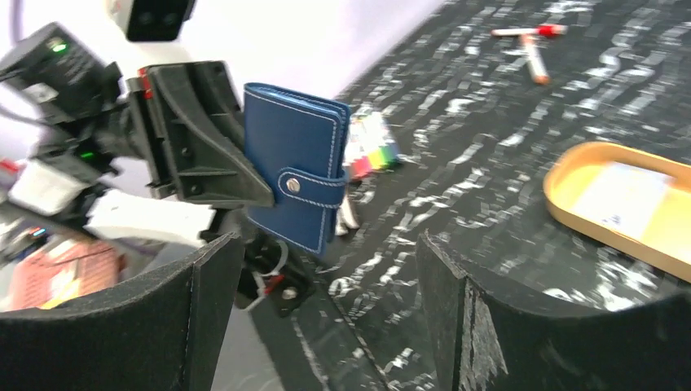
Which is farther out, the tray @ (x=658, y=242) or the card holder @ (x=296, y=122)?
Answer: The tray
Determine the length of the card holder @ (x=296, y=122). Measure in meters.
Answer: About 0.105 m
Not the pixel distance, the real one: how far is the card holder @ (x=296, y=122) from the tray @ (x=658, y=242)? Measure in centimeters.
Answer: About 38.8 cm
